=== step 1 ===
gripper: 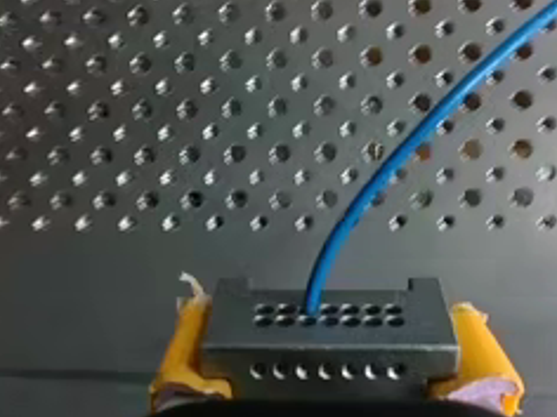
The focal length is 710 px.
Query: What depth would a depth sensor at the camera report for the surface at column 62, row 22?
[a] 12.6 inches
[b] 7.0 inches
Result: [a] 12.6 inches
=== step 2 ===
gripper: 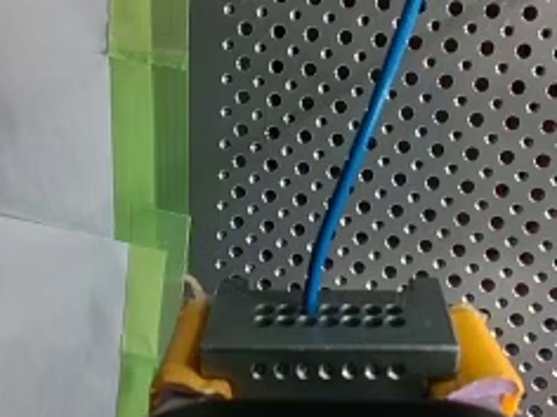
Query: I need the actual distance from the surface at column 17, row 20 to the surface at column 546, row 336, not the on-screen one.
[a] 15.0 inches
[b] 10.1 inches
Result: [a] 15.0 inches
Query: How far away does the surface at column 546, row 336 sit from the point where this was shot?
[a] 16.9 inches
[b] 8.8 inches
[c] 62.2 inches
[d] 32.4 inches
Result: [a] 16.9 inches
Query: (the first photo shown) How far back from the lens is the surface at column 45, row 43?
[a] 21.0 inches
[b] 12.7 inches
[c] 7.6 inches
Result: [b] 12.7 inches
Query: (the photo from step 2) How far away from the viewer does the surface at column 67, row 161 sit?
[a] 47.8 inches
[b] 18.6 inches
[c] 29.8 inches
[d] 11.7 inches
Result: [b] 18.6 inches
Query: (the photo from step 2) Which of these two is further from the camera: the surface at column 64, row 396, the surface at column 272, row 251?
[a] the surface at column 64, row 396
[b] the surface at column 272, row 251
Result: [a] the surface at column 64, row 396
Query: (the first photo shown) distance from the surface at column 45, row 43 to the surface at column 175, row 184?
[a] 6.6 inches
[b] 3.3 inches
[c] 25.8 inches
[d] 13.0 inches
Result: [b] 3.3 inches
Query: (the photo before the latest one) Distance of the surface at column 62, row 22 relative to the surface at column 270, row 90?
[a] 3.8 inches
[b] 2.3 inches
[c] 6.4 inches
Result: [a] 3.8 inches
